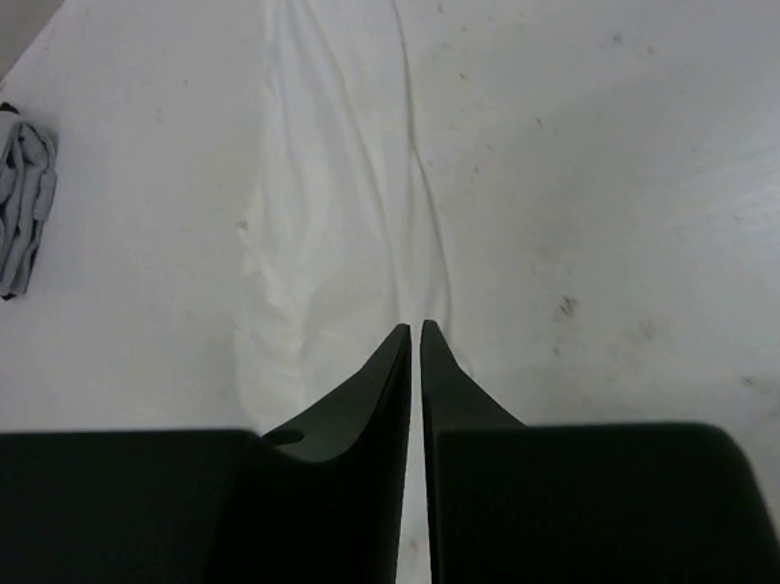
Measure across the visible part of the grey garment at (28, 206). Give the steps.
Physical size ≈ 16.7 cm
Edges: (28, 123), (28, 283)
Apparent size = 283 - 123 = 160 px
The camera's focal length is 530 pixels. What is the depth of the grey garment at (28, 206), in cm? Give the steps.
Distance from the camera = focal length · physical size / apparent size = 530 · 16.7 / 160 = 55.3 cm
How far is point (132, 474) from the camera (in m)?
0.032
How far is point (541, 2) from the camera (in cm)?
22.9
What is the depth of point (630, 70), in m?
0.205
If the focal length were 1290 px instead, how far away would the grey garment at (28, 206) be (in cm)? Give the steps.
Distance from the camera = focal length · physical size / apparent size = 1290 · 16.7 / 160 = 134.6 cm
